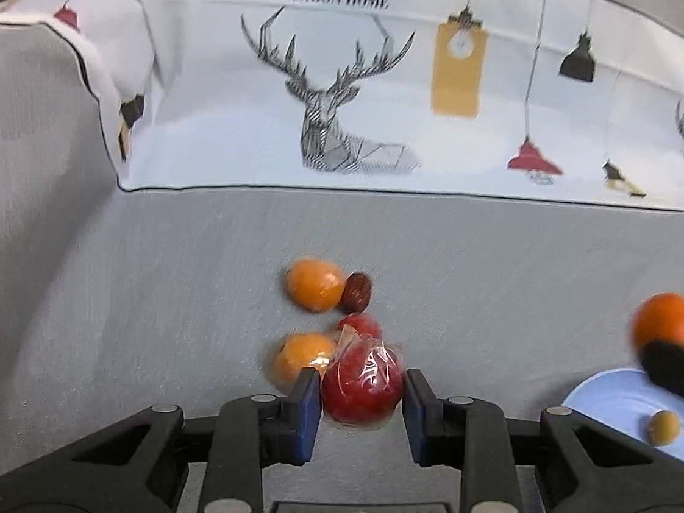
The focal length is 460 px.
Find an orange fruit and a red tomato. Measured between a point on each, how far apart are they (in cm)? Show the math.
Orange fruit: pixel (670, 318), depth ≈ 14.2 cm
Red tomato: pixel (362, 386), depth ≈ 13.9 cm
Offset in the image plane ≈ 11.6 cm
Depth offset = 14.2 - 13.9 = 0.3 cm
Total distance = √(offset in the image plane² + depth offset²) = √(11.6² + 0.3²) = 11.6 cm
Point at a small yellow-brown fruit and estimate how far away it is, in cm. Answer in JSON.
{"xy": [663, 425], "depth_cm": 27.4}
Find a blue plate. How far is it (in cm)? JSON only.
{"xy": [622, 400], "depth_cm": 29.6}
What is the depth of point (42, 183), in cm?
22.0
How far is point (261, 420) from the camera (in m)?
0.10
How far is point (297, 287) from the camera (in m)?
0.31
